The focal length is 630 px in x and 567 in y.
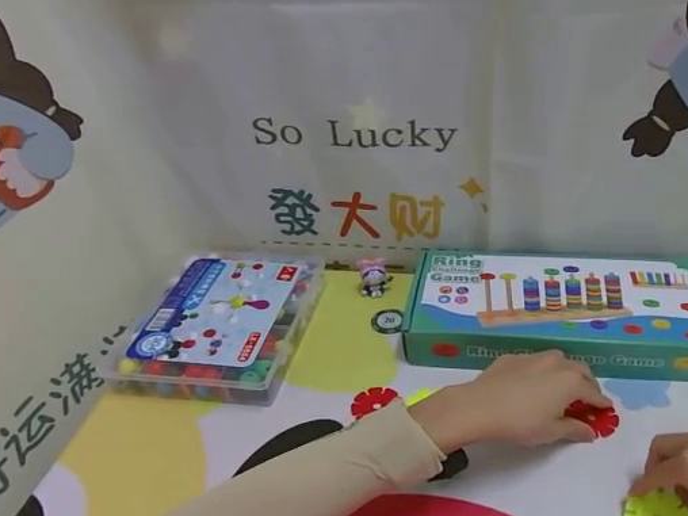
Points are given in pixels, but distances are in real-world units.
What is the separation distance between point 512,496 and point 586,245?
31.6cm

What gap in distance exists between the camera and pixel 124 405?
2.066ft

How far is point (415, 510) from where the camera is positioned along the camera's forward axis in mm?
486

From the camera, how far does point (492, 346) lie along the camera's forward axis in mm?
585

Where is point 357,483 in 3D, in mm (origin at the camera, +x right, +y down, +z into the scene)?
(9, 165, 407)

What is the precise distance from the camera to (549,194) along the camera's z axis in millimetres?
635

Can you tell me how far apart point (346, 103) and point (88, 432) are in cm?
42.4

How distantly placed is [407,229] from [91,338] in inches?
15.72

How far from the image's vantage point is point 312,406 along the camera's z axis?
591 mm

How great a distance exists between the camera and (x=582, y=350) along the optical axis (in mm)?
557

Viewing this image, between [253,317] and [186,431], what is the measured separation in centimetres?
13.7

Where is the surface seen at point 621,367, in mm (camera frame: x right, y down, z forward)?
(261, 115, 555)

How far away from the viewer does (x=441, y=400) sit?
0.452 m

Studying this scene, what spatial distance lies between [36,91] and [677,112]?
60.2 centimetres

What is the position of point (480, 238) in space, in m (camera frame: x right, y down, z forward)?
(0.157, -0.025, 0.705)

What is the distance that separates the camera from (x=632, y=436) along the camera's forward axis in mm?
513

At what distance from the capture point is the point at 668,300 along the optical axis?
575 millimetres
